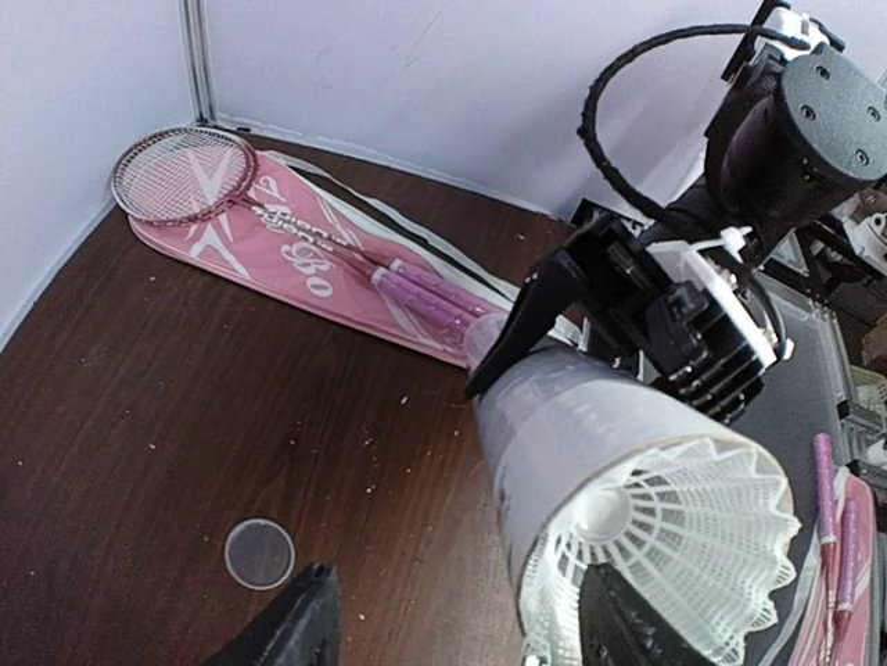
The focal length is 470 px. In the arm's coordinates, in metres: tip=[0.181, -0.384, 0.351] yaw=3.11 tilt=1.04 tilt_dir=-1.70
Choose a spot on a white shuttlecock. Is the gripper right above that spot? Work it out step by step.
White shuttlecock: at (690, 519)
Spot straight below the gripper: (395, 618)
Error right in the picture ~ 0.062 m
Error up in the picture ~ 0.015 m
Picture right, in the arm's axes = (cos(yaw), sin(yaw)) = (cos(3.11), sin(3.11)) = (-1.000, 0.032)
Picture up, in the arm's axes = (-sin(yaw), cos(yaw)) = (-0.032, -1.000)
Move = error right * picture right + error up * picture up = 0.062 * (-1.000, 0.032) + 0.015 * (-0.032, -1.000) = (-0.062, -0.013) m
New position = tip + move = (0.181, -0.384) + (-0.062, -0.013) = (0.119, -0.397) m
Length of the move = sqrt((-0.062)**2 + (-0.013)**2) = 0.063 m
Lined up (within 0.02 m)? 0.063 >= 0.02, so no
